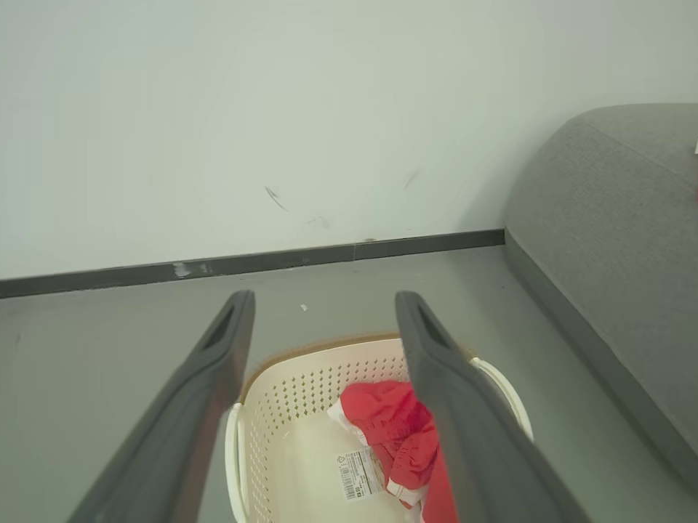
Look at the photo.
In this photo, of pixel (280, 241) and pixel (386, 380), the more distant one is pixel (280, 241).
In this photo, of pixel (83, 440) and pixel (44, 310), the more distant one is pixel (44, 310).
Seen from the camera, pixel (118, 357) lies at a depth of 55 centimeters.
